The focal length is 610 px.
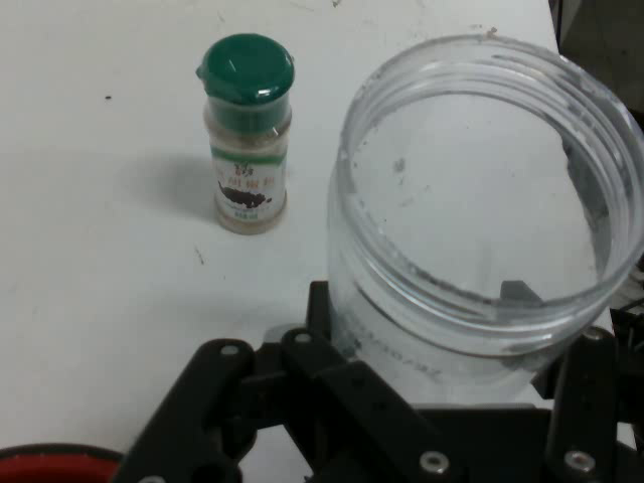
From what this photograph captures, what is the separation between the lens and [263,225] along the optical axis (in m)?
0.317

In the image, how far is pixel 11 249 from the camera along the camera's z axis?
0.309 metres

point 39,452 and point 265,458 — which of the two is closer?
point 39,452

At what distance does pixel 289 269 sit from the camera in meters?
0.312

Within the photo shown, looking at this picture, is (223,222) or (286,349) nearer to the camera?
(286,349)

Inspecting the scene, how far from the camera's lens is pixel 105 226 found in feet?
1.045

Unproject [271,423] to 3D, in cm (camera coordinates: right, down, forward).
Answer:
(-1.2, 4.2, 14.2)

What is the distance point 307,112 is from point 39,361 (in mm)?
199

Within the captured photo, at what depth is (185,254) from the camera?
313 mm

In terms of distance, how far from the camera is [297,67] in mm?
384

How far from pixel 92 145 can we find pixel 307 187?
123mm

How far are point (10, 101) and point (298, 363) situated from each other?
1.000 ft

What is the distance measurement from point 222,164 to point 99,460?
0.132 metres

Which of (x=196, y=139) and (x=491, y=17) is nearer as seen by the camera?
(x=196, y=139)

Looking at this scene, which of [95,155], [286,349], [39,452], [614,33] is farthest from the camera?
[614,33]

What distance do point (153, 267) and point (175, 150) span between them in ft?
0.246

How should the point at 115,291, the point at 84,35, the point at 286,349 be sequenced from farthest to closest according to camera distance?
the point at 84,35, the point at 115,291, the point at 286,349

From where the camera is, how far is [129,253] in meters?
0.312

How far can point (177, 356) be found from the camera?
0.286 m

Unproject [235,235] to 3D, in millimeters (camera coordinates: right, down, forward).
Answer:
(-46, -3, 320)

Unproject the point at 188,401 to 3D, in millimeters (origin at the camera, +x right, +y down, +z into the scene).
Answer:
(-26, 31, 118)

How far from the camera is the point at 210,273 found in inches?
12.15

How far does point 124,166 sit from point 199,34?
11.1cm
